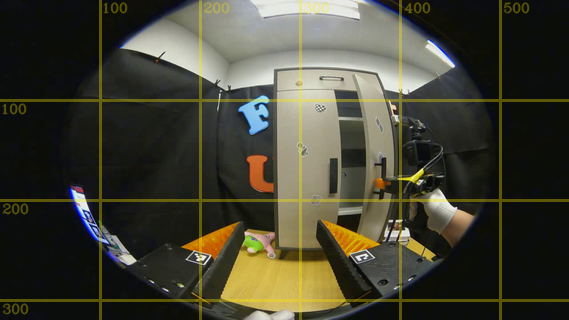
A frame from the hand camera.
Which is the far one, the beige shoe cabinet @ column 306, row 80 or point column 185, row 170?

Point column 185, row 170, by depth.

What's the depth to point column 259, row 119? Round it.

Point column 259, row 119 sits about 1.03 meters away.

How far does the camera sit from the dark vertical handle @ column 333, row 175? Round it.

0.52 meters, roughly.

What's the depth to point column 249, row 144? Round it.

About 1.04 meters from the camera.

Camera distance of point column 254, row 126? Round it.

1.04 meters.

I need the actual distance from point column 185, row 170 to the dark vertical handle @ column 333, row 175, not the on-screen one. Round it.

About 0.84 meters, straight-line.

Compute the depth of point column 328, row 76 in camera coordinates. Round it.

I'd estimate 0.51 meters.

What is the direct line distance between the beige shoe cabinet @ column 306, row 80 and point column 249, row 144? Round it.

My estimate is 0.68 meters.

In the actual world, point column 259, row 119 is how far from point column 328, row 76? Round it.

Just about 0.65 meters.

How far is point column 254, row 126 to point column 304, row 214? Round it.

Around 0.80 meters, point to point.

